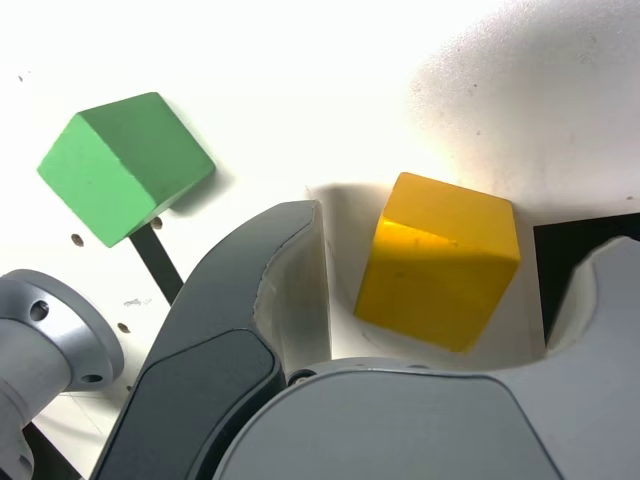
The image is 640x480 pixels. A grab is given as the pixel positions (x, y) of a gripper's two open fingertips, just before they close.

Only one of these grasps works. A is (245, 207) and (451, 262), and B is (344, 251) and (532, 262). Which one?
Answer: B

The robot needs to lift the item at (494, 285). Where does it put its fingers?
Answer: [[351, 217], [521, 269]]

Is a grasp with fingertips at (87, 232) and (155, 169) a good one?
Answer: No

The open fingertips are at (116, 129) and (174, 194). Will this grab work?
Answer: No

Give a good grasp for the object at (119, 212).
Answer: [[83, 91], [203, 227]]

